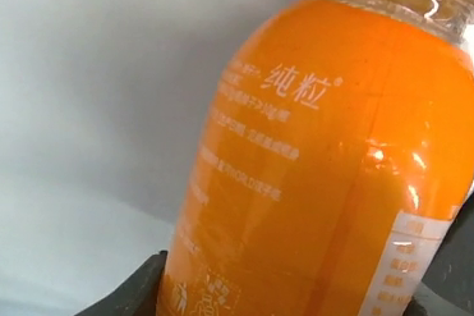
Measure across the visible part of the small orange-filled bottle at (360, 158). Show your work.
Real span ≈ 5.6 cm
Opposite edges: (208, 113), (468, 190)
Span in the image = √((468 − 208)² + (190 − 113)²) = 271 px
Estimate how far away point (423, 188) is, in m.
0.093
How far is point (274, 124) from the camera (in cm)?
9.3
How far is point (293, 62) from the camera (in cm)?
9.4
